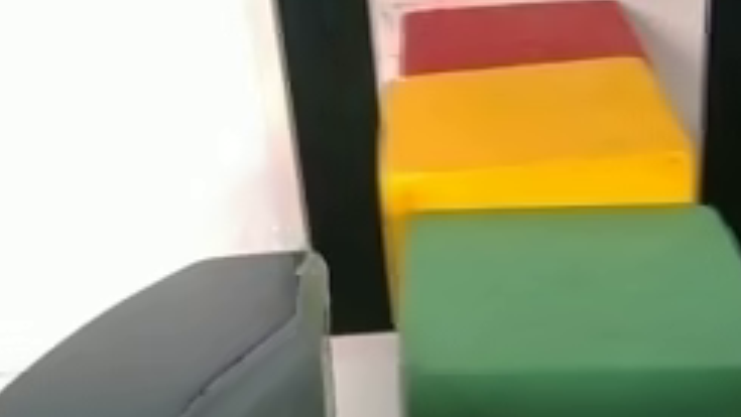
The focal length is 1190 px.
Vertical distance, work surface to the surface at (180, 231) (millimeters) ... 0
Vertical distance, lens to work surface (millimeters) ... 224
